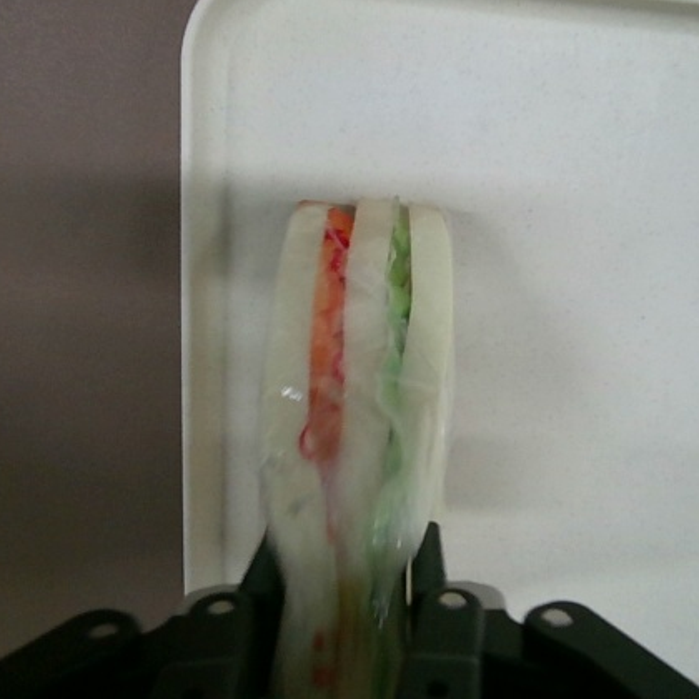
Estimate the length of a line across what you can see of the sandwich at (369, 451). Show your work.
Real size ≈ 4.1 cm
Opposite edges: (260, 441), (444, 459)
Size in the image = √((444 - 260)² + (459 - 441)²) = 185 px
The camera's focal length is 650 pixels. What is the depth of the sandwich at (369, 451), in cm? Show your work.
Depth = focal length × real size / size in the image = 650 × 4.1 / 185 = 14.4 cm
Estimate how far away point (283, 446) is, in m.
0.14
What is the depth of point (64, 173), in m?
0.22
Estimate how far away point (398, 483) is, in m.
0.14
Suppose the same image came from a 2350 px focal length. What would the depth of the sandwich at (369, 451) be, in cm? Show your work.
Depth = focal length × real size / size in the image = 2350 × 4.1 / 185 = 52.1 cm
